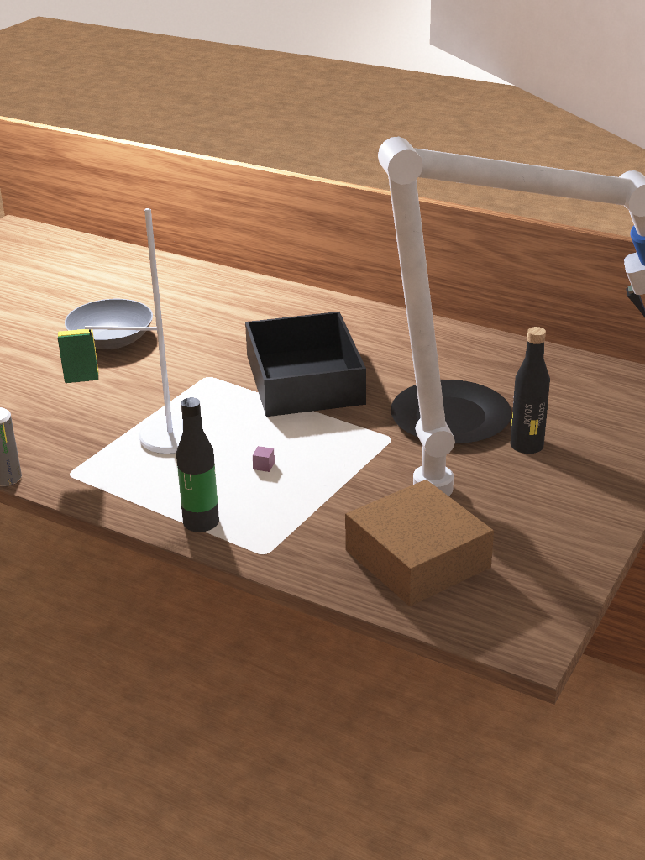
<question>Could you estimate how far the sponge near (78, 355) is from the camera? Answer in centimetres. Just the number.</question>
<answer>215</answer>
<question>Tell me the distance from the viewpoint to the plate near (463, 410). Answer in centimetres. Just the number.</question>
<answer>232</answer>
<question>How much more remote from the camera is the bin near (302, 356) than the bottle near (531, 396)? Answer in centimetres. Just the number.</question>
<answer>37</answer>
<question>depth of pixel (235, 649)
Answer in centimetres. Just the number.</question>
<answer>295</answer>
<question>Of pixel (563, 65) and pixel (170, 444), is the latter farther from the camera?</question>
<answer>no</answer>
